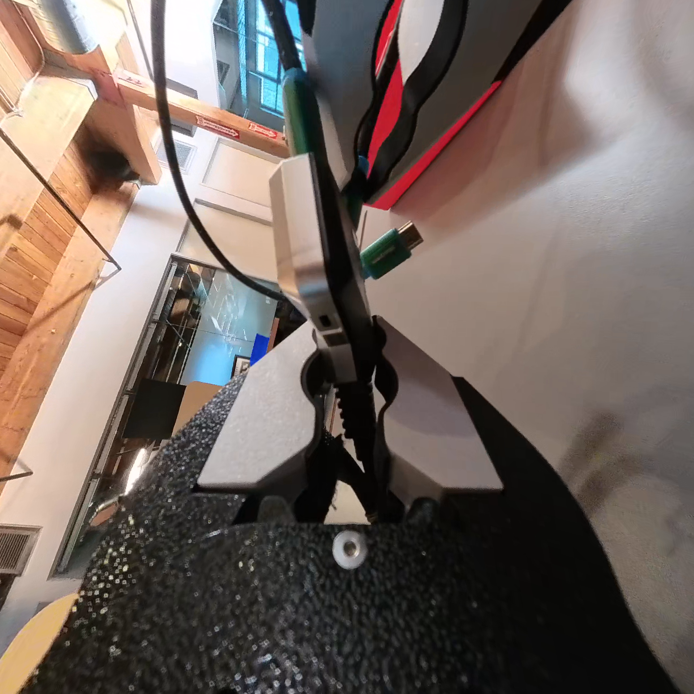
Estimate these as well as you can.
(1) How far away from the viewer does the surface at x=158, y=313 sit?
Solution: It's 148.0 in away.
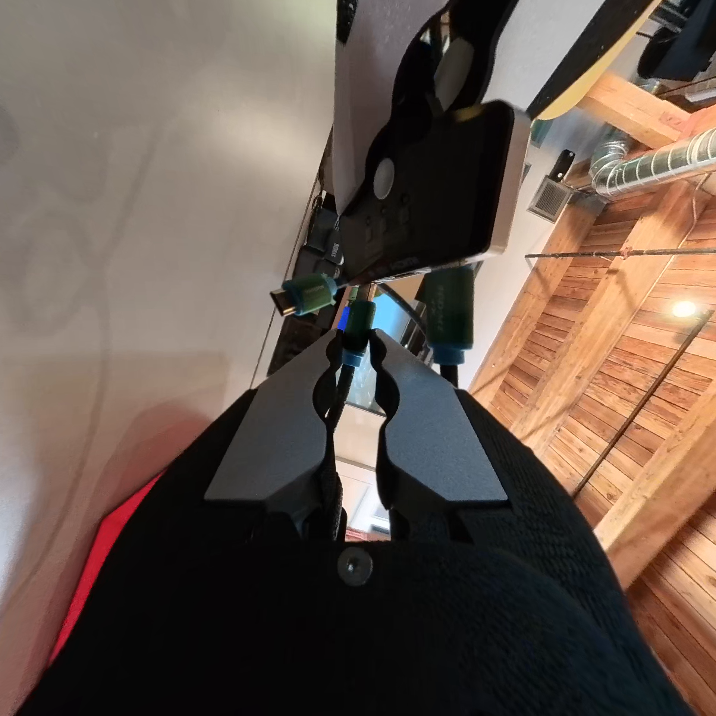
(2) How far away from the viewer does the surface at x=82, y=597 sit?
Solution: It's 8.0 in away.
